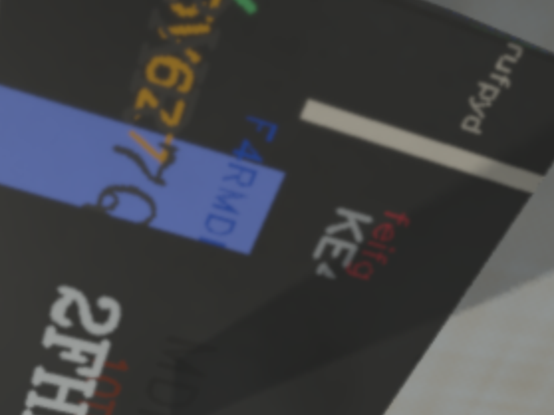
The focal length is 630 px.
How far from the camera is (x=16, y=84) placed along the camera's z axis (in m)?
0.078

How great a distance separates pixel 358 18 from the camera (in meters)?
0.082

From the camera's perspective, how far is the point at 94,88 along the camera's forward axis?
3.13 inches

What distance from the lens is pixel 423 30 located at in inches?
3.30

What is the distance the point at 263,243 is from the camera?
0.307 ft

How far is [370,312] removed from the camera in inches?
4.02

